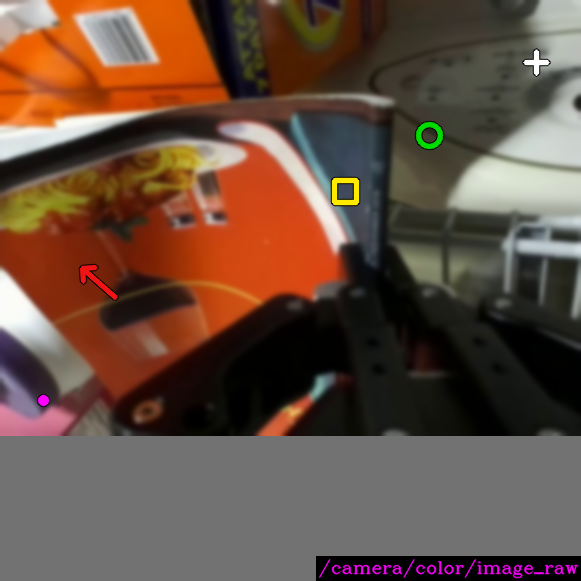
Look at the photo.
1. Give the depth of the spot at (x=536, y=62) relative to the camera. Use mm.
359
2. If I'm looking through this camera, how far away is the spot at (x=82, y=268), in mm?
197
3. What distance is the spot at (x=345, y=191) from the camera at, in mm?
157
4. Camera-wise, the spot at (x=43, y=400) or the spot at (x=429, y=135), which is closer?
spot at (x=43, y=400)
